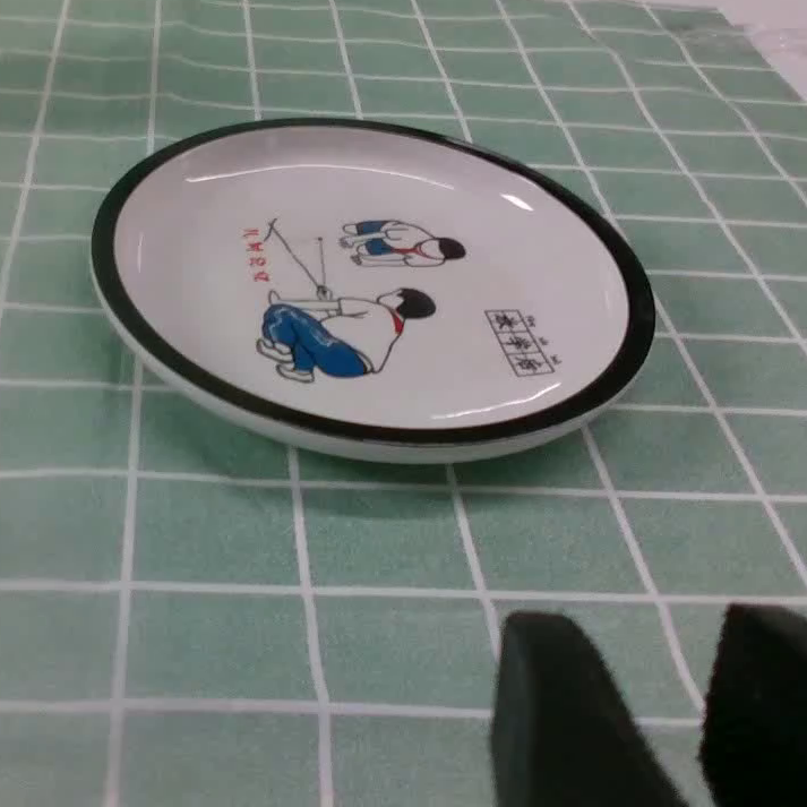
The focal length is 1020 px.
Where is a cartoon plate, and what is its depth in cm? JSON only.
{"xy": [374, 280], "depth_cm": 38.0}
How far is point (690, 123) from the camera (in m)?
0.52
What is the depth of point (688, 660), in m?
0.27
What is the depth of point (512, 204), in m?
0.41
